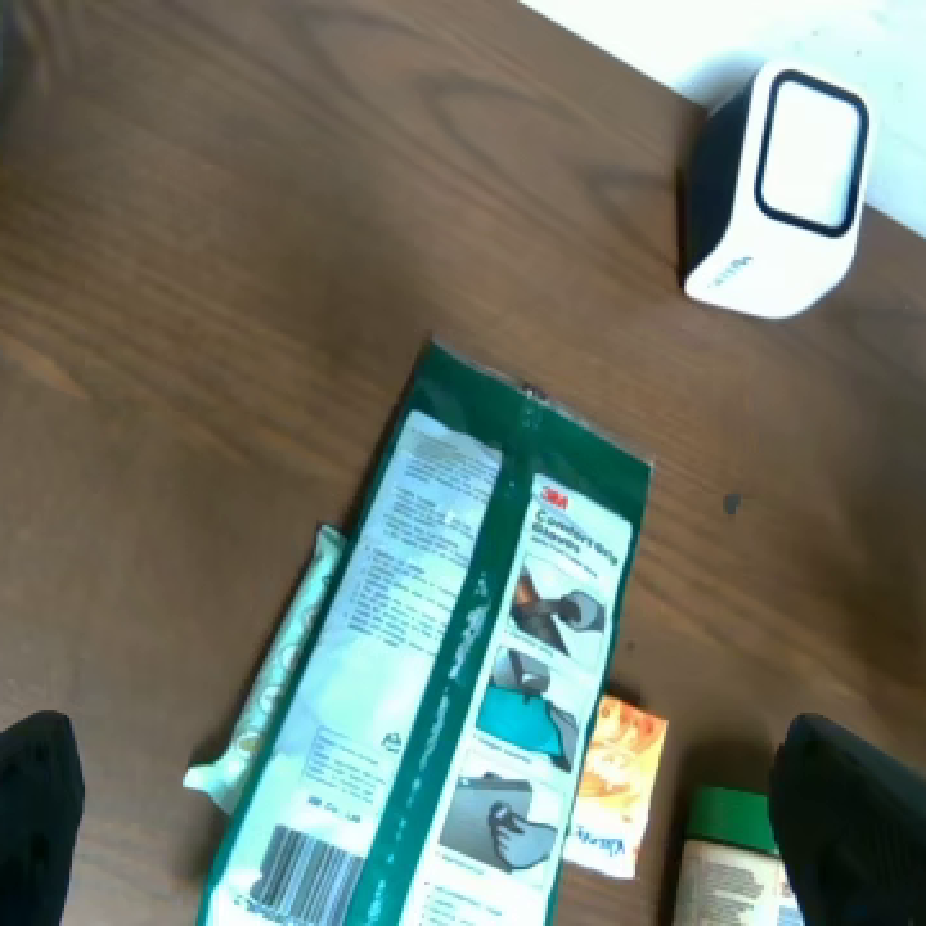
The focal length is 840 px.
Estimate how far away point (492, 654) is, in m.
0.367
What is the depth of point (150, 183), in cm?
40.8
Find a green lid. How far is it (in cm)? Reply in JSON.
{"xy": [731, 811], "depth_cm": 38.1}
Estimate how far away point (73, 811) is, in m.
0.098
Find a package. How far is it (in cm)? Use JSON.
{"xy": [399, 824], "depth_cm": 32.6}
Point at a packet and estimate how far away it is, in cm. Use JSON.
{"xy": [217, 780], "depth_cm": 34.3}
